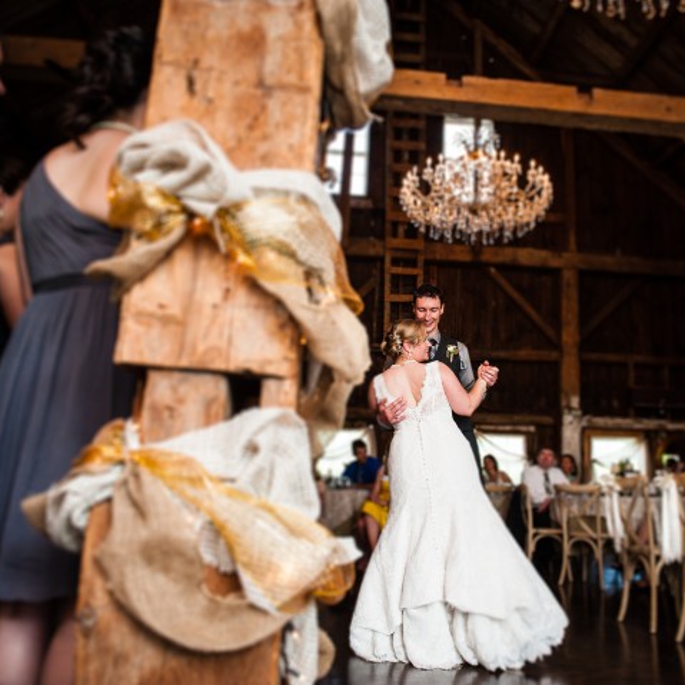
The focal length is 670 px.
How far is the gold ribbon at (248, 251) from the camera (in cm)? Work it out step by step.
Edges: (87, 272), (362, 301)
Real size ~ 41.2 cm
Apparent size = sqrt((362 - 87)**2 + (301 - 272)**2) = 277 px
Distance = focal length * real size / apparent size = 670 * 41.2 / 277 = 99.7 cm
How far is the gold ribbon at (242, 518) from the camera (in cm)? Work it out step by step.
Edges: (100, 432), (342, 599)
Real size ~ 40.6 cm
Apparent size = sqrt((342 - 100)**2 + (599 - 432)**2) = 294 px
Distance = focal length * real size / apparent size = 670 * 40.6 / 294 = 92.5 cm
